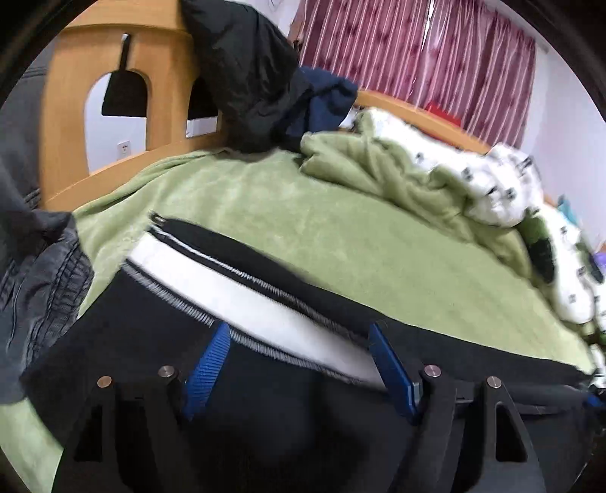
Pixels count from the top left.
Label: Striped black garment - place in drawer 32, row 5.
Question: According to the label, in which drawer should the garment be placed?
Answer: The garment should be placed in drawer 32.

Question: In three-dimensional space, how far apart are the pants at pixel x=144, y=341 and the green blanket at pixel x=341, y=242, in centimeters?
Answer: 27.2 cm

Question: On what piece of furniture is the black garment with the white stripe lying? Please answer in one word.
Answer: Bed

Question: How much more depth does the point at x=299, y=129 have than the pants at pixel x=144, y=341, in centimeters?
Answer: 44.4 cm

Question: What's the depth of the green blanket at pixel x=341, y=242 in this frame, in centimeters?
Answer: 32.7 cm

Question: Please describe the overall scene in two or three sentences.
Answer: The scene is a bedroom viewed from just behind a dark gripper with blue pads, which faces a black garment with a white stripe laid over a light green cover. Dark clothing hangs over a wooden frame, and rumpled green and black-and-white patterned fabrics are heaped towards the right. Patterned pinkish curtains hang in the background.

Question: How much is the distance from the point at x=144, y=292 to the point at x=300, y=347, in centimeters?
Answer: 15.4 cm

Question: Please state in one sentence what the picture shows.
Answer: The picture shows a black garment with a white stripe spread out in front of a gripper, with other clothing and bedding behind it.

